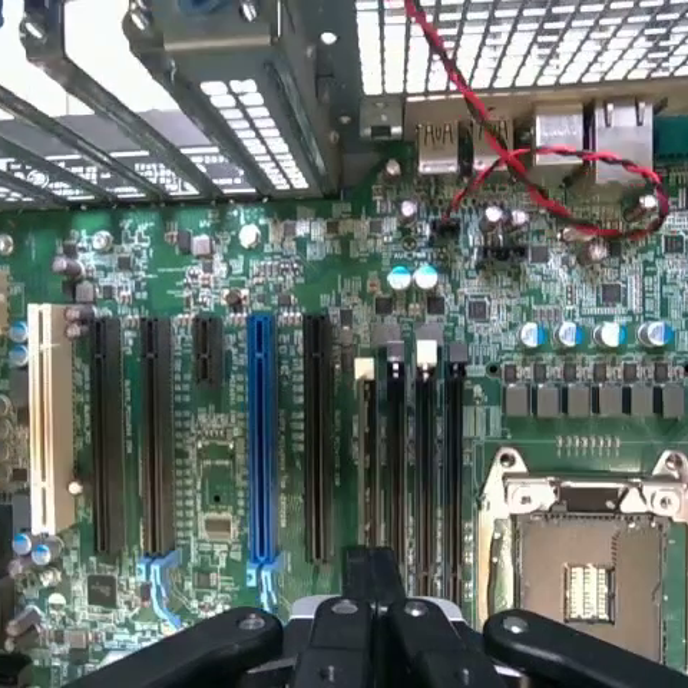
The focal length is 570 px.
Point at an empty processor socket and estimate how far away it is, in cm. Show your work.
Location: (589, 572)
Edges: (518, 586), (660, 588)
Size in the image = √((660 − 518)² + (588 − 586)²) = 142 px
Actual size ≈ 4.9 cm
Depth = focal length × actual size / size in the image = 570 × 4.9 / 142 = 19.7 cm
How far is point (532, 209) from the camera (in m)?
0.201
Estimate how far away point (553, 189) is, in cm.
19.9
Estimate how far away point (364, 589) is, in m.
0.112
